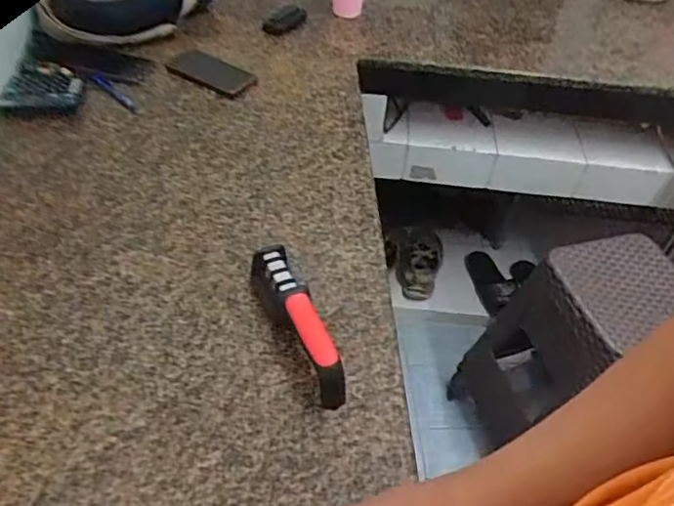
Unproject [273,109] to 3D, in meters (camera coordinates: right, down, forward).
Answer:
(-0.111, -0.251, 1.055)

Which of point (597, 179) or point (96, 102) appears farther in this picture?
point (597, 179)

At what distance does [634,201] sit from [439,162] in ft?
1.539

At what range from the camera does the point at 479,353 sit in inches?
64.04

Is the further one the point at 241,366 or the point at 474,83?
the point at 474,83

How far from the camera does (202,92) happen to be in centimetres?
107.9

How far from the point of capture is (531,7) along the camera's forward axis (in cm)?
135.2

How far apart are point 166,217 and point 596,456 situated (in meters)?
0.627

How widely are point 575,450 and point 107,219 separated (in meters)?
0.663

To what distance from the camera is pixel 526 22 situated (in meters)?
1.305

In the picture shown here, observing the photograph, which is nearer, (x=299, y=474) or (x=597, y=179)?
(x=299, y=474)

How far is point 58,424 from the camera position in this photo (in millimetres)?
613

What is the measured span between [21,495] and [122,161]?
20.43 inches

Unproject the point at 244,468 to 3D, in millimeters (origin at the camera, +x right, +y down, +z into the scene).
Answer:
(-92, 214, 597)

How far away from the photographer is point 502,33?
1.260m

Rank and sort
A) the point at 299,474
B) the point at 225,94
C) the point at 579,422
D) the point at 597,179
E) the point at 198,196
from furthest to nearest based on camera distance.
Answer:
the point at 597,179
the point at 225,94
the point at 198,196
the point at 299,474
the point at 579,422

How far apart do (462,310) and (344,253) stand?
107.4 centimetres

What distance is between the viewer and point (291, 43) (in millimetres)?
1205

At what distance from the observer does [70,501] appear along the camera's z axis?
0.560 meters

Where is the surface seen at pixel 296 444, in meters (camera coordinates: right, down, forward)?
(-0.042, 0.197, 0.618)

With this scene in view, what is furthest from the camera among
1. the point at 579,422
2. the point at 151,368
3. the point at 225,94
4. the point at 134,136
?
the point at 225,94

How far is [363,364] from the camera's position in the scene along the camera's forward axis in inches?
27.28

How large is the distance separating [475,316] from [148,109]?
1.165 meters
